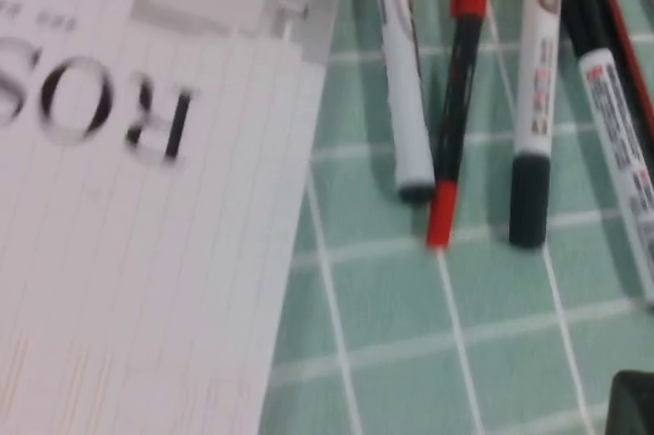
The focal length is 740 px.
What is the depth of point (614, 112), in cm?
34.1
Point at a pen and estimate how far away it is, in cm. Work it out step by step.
Pixel: (538, 55)
Edges: (517, 105), (553, 107)
Size in the image = √((553 - 517)² + (107 - 105)²) = 36 px
Real size ≈ 1.5 cm
Distance = focal length × real size / size in the image = 740 × 1.5 / 36 = 30.8 cm
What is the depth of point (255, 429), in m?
0.264
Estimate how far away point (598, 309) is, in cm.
32.7
